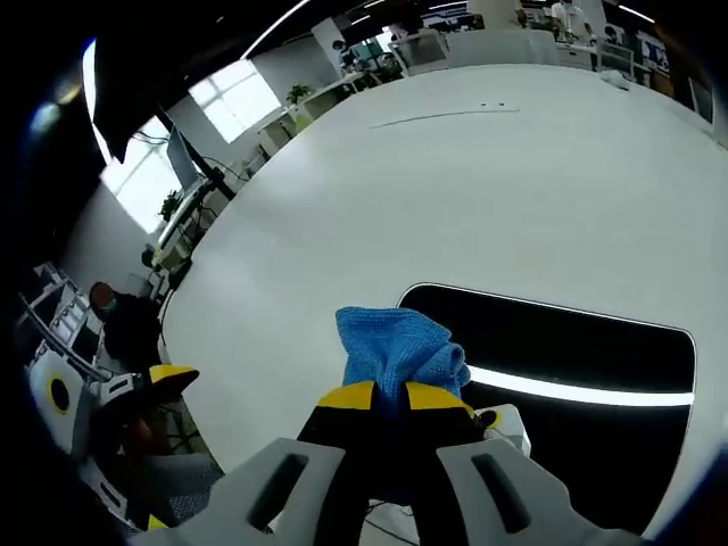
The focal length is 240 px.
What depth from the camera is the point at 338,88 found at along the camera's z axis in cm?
299.8

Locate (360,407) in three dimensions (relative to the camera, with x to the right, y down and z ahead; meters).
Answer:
(-0.007, 0.049, 0.081)

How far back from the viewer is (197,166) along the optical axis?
0.672m

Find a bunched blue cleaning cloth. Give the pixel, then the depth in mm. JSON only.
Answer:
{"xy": [397, 347], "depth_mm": 109}

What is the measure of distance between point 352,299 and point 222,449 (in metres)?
0.205

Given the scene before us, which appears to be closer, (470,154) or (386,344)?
(386,344)

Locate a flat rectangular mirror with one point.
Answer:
(593,340)

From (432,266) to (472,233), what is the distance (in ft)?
0.141

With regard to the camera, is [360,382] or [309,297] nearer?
[360,382]

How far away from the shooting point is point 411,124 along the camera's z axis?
1.170 ft

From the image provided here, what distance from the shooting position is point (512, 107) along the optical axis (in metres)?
0.280

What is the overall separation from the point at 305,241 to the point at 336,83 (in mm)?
3818

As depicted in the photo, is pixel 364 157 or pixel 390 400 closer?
pixel 390 400

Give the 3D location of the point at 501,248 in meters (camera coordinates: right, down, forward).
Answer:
(0.091, -0.021, 0.158)

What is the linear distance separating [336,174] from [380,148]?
0.082 metres

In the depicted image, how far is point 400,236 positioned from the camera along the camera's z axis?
207 mm

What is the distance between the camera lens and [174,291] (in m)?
0.459

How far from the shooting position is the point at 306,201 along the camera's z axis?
32.9 centimetres

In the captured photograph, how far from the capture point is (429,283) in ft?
0.541
